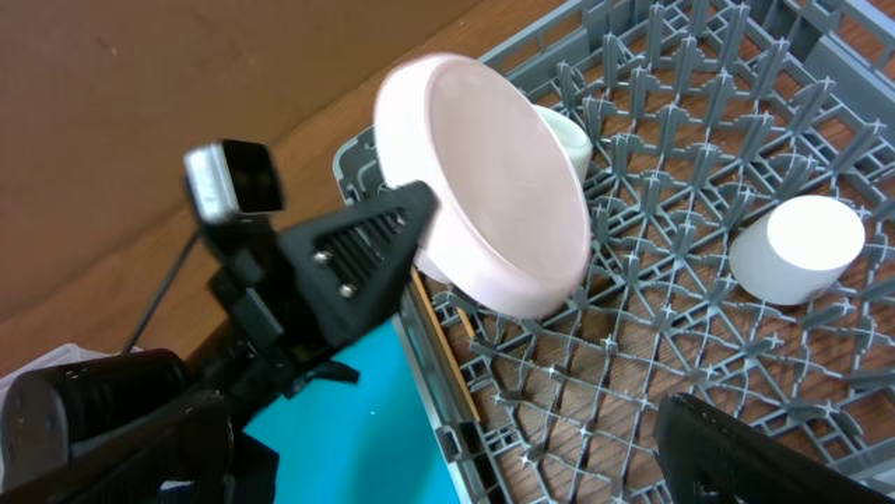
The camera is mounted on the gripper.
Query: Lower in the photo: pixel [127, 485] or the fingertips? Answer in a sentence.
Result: Pixel [127, 485] is lower in the photo.
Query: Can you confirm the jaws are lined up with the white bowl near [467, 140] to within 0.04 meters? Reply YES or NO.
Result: YES
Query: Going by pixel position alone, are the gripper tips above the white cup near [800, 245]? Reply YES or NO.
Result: NO.
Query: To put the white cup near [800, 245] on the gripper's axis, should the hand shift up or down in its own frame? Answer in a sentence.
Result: For pointing at the white cup near [800, 245], the required vertical shift in the tool frame is down.
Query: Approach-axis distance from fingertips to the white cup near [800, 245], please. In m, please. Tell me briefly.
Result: Roughly 0.229 meters.
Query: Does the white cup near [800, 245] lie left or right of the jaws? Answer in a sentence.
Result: I'm going with right.
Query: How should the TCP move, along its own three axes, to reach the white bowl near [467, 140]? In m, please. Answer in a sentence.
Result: You'd move 0.012 meters to the right, 0.021 meters up and 0.186 meters forward.
